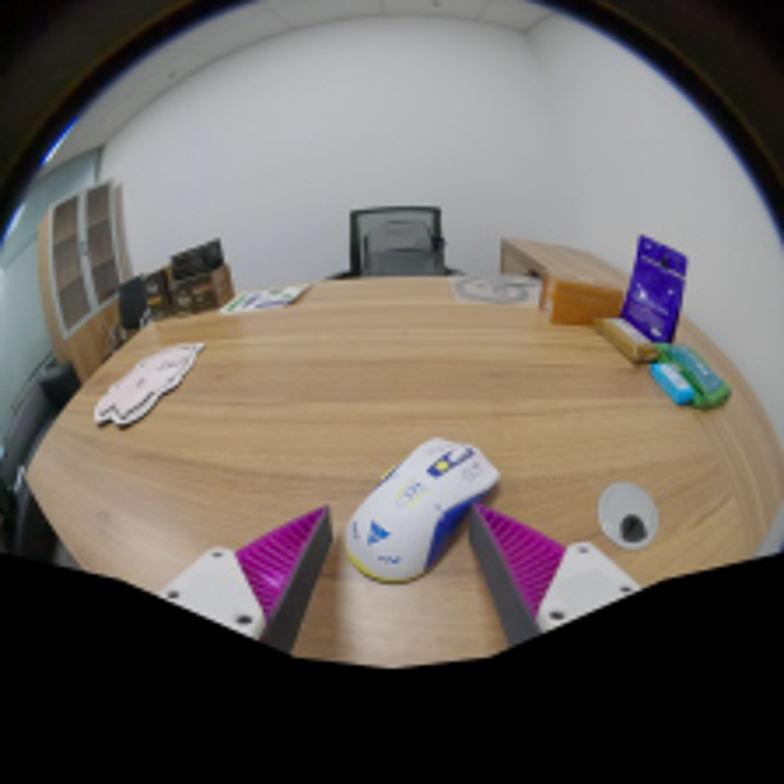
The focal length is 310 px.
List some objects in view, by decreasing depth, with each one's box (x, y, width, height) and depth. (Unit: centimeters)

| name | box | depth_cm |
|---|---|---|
| black office chair | [329, 206, 129, 74] | 116.3 |
| brown cardboard box | [172, 266, 62, 49] | 60.9 |
| brown cardboard box | [144, 266, 28, 56] | 60.2 |
| brown cardboard box | [546, 280, 77, 46] | 42.7 |
| pink cartoon mouse pad | [94, 343, 109, 84] | 38.0 |
| white computer mouse | [346, 438, 154, 143] | 16.3 |

